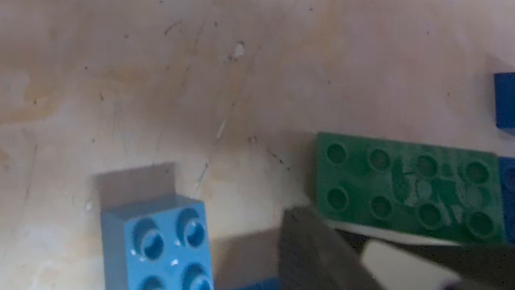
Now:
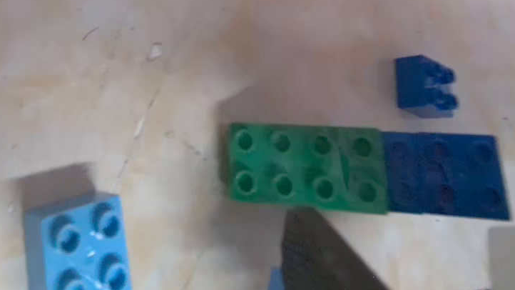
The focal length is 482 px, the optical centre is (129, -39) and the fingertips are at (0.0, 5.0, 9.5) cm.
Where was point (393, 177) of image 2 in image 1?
[510, 209]
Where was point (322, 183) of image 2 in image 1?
[427, 208]
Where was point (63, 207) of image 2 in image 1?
[146, 210]
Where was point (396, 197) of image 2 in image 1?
[513, 232]
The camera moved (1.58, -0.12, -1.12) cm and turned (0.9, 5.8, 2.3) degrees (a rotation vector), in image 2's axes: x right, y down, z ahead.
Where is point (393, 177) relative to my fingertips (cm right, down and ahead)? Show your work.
Match in image 1: (510, 209)
Lens distortion: small
With the camera's turn undone = (510, 209) rotated by (-0.9, -5.8, -2.3) degrees = (448, 187)
Parallax in x = 448 − 393 = 55 px
Pixels from centre = 448 − 129 = 319 px
Depth = (focal length × move right − pixels from centre × move ahead) ÷ parallax = (482 × 1.58 − 319 × (-1.12)) ÷ 55 = (761.56 − (-357.28)) ÷ 55 = 1118.84 ÷ 55 = 20.3 cm
Right of the camera ≈ 11.1 cm
Down from the camera ≈ 8.6 cm
From the fingertips = (right, down, depth) − fingertips = (11.1, 8.6, 20.3) − (0.0, 5.0, 9.5) = (11.1, 3.6, 10.8) cm
Between the fingers? no
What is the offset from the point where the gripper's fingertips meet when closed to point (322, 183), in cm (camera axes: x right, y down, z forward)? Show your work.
Match in image 1: (427, 208)
Lens distortion: small
With the camera's turn undone = (427, 208) rotated by (-0.9, -5.8, -2.3) degrees = (374, 193)
Parallax in x = 374 − 322 = 52 px
Pixels from centre = 374 − 129 = 245 px
Depth = (focal length × move right − pixels from centre × move ahead) ÷ parallax = (482 × 1.58 − 245 × (-1.12)) ÷ 52 = (761.56 − (-274.4)) ÷ 52 = 1035.96 ÷ 52 = 19.9 cm
Right of the camera ≈ 8.0 cm
Down from the camera ≈ 8.6 cm
From the fingertips = (right, down, depth) − fingertips = (8.0, 8.6, 19.9) − (0.0, 5.0, 9.5) = (8.0, 3.6, 10.4) cm
Between the fingers? no
